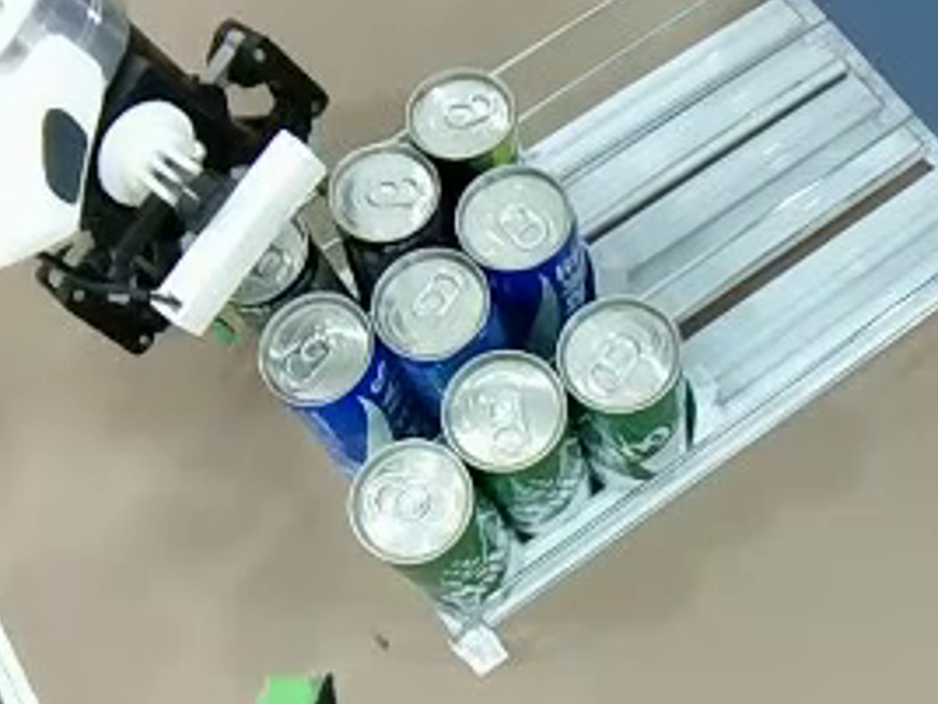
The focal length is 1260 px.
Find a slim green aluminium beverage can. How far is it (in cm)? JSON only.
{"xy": [617, 341], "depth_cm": 52.0}
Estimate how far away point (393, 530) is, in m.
0.497
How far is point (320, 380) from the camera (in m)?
0.519
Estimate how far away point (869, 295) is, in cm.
66.5
